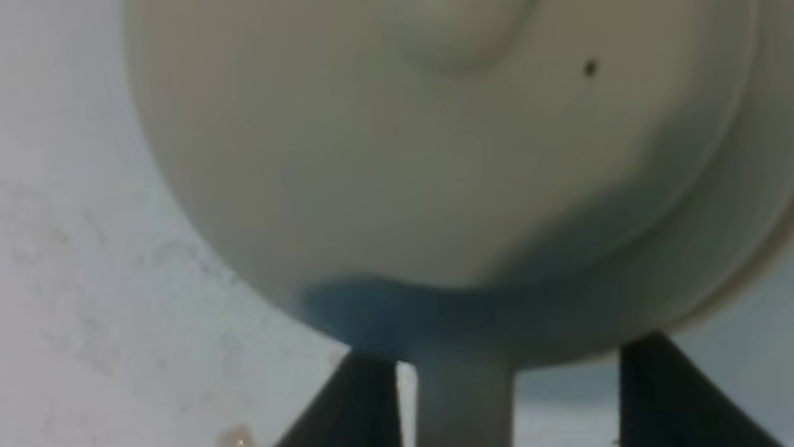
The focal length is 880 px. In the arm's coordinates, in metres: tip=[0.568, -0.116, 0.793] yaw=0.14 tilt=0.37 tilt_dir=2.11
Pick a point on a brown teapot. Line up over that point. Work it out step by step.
Brown teapot: at (436, 54)
Going straight down, the gripper lands at: (487, 376)
Gap right in the image ~ -0.007 m
Gap up in the image ~ 0.043 m
Image right, in the arm's axes = (cos(yaw), sin(yaw)) = (cos(0.14), sin(0.14)) = (0.990, 0.140)
Image up, in the arm's axes = (-sin(yaw), cos(yaw)) = (-0.140, 0.990)
Move = gap right * image right + gap up * image up = -0.007 * (0.990, 0.140) + 0.043 * (-0.140, 0.990) = (-0.013, 0.042) m
Target = tip + move = (0.568, -0.116) + (-0.013, 0.042) = (0.555, -0.074) m
Length of the move = sqrt((-0.013)**2 + 0.042**2) = 0.044 m
Lined up before moving (within 0.02 m)? 0.044 >= 0.02, so no
